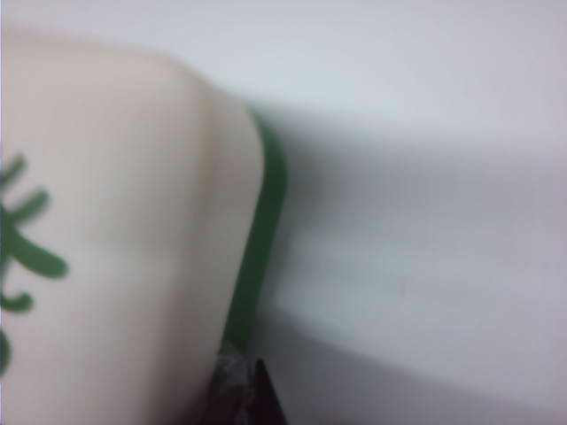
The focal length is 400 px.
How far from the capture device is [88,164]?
0.072 metres

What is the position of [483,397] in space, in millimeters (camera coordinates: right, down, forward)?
(53, 51, 111)

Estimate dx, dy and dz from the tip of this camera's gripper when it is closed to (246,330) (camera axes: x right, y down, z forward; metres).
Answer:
(-0.004, -0.001, 0.027)

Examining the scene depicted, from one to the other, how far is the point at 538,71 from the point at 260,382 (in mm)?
106

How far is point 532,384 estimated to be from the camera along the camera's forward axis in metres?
0.108

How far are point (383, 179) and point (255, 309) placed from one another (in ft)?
0.187

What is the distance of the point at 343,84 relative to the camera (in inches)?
4.88

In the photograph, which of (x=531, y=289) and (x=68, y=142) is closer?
(x=68, y=142)

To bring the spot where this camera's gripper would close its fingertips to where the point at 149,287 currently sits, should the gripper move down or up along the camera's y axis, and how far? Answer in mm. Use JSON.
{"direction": "up", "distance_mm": 23}

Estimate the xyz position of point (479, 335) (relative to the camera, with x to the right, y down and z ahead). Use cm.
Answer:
(5.3, 3.4, 11.2)

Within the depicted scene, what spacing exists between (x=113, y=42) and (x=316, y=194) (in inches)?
3.73

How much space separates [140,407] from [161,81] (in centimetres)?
6.2

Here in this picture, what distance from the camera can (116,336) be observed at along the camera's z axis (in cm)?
7.2

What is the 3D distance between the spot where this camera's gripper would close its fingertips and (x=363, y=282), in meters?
0.043

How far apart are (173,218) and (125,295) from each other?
0.052 feet

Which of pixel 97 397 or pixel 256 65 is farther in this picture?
pixel 256 65

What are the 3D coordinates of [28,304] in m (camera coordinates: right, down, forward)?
(-0.046, 0.017, 0.072)

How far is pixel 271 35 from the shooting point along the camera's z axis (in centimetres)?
13.1

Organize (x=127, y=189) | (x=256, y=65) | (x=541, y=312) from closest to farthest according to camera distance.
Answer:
(x=127, y=189), (x=541, y=312), (x=256, y=65)

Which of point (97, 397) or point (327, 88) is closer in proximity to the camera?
point (97, 397)

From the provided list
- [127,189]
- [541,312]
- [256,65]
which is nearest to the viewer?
[127,189]

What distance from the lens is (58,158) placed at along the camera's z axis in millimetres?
72

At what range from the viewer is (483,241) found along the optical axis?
0.369 feet

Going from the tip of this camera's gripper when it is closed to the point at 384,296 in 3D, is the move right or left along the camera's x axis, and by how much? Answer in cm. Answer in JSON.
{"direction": "right", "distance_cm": 3.7}

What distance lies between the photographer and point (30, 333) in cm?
7.2

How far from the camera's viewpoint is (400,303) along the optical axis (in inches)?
4.64
